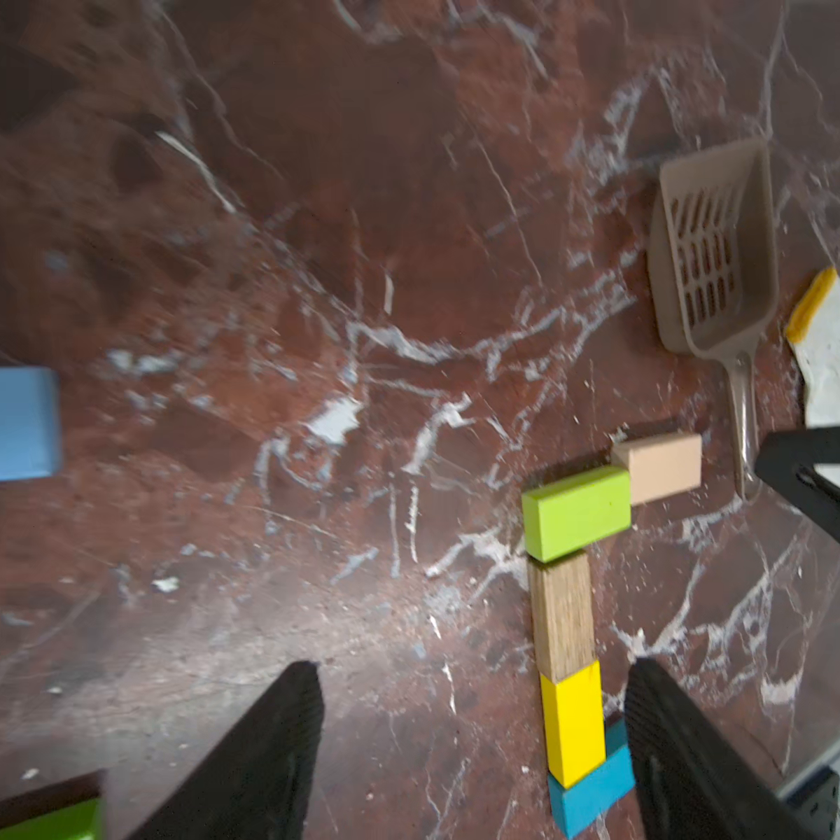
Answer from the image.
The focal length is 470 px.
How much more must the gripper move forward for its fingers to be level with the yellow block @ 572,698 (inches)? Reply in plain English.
Around 3.8 inches to go.
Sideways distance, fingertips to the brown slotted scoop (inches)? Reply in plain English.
That's 5.6 inches right.
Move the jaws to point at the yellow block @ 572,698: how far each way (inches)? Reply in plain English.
Slide 2.0 inches right and 5.8 inches down.
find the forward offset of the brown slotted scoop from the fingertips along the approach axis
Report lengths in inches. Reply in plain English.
9.3 inches in the pointing direction.
